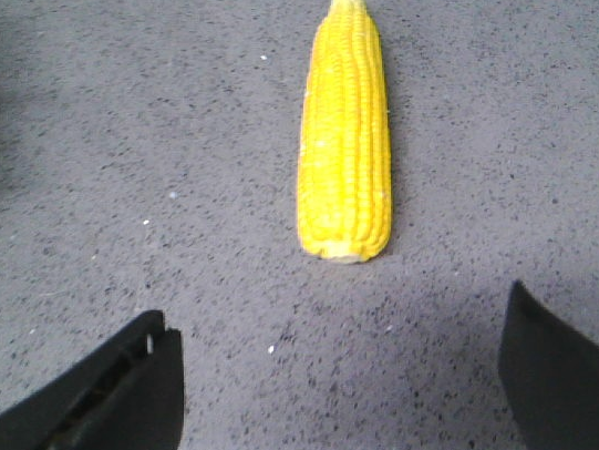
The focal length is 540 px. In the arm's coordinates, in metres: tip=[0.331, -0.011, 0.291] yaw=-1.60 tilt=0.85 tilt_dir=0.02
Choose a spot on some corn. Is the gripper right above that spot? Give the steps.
Corn: at (344, 203)
Spot straight below the gripper: (363, 427)
Gap right in the picture ≈ -0.003 m
Gap up in the picture ≈ 0.100 m
Picture right, in the arm's axes = (cos(yaw), sin(yaw)) = (cos(-1.60), sin(-1.60)) = (-0.029, -1.000)
Picture up, in the arm's axes = (-sin(yaw), cos(yaw)) = (1.000, -0.029)
Move = gap right × picture right + gap up × picture up = -0.003 × (-0.029, -1.000) + 0.100 × (1.000, -0.029) = (0.100, 0.000) m
Goal = tip + move = (0.331, -0.011) + (0.100, 0.000) = (0.431, -0.011) m
Length of the move = √(0.100² + 0.000²) = 0.100 m
Lined up (within 0.02 m)? 0.100 ≥ 0.02, so no
